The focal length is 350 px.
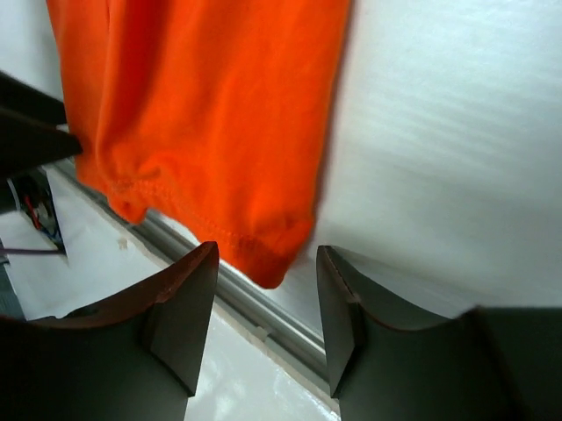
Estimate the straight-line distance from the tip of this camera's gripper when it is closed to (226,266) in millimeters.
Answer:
61

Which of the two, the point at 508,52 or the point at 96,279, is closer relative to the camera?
the point at 508,52

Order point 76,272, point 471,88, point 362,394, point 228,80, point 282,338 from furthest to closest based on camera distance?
point 76,272 → point 282,338 → point 228,80 → point 471,88 → point 362,394

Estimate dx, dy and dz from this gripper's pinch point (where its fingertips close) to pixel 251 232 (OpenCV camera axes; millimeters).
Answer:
(-7, -9, 10)

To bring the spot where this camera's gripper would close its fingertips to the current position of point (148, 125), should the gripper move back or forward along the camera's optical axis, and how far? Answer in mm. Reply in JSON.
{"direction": "forward", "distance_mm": 36}

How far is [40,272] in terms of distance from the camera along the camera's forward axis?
54.1cm

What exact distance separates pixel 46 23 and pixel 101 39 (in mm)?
89

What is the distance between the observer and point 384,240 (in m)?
0.129

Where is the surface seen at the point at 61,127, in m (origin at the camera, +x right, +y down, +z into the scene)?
(-0.172, -0.069, 0.267)

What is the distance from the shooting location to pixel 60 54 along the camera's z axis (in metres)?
0.220

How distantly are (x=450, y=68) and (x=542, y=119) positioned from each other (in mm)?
27

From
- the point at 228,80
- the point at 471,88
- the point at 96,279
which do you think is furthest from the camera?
the point at 96,279

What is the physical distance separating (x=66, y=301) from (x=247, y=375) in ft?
1.328

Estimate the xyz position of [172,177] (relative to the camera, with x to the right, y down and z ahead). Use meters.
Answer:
(-0.058, -0.020, 0.183)

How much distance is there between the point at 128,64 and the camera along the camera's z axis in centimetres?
17.1

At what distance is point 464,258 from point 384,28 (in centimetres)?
7.7

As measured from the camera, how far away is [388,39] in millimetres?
104

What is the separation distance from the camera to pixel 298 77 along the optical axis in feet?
0.400

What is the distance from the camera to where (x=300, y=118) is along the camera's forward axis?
12.7 cm

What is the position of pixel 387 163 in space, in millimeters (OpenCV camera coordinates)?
(36, -18, 118)

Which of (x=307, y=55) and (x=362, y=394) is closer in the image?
(x=362, y=394)

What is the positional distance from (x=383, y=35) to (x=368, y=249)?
75 mm

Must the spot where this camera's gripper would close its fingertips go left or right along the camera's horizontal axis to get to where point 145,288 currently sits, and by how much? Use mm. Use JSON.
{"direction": "left", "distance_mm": 30}

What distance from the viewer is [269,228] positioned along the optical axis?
153mm

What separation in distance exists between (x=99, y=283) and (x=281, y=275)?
282 mm

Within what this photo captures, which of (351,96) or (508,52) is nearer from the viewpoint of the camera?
(508,52)

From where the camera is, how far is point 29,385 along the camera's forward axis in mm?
42
